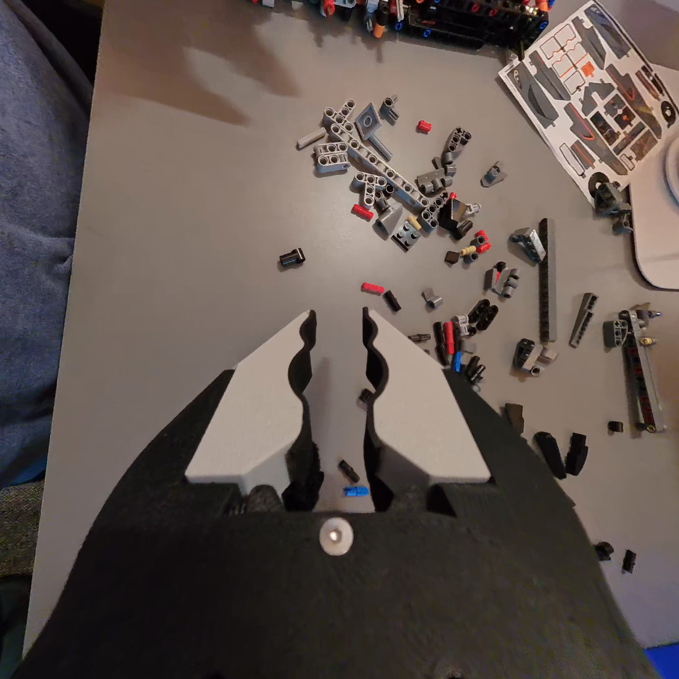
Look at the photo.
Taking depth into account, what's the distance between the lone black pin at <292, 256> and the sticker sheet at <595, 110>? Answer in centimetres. 31.9 centimetres
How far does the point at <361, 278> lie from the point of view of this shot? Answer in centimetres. 20.2 centimetres
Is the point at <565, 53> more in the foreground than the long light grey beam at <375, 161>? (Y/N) N
